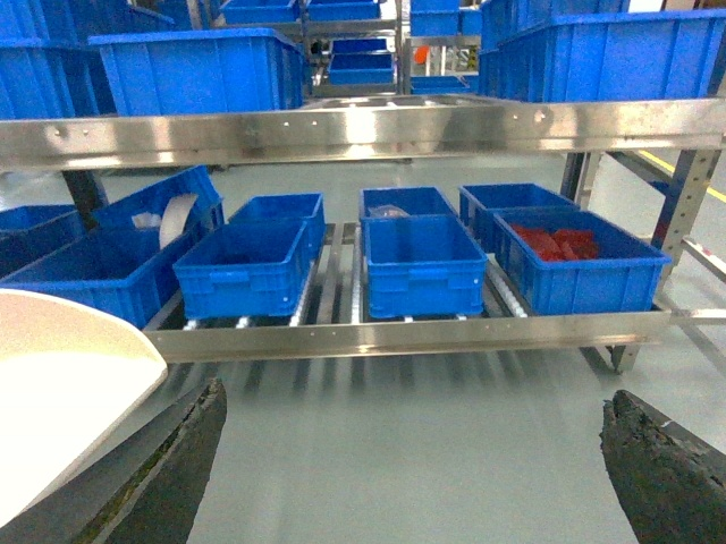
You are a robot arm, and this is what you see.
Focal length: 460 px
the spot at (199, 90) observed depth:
91.3 cm
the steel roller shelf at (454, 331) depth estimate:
119.7 cm
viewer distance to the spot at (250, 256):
163.0 cm
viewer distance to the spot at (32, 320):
29.3 cm
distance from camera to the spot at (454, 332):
119.9 cm
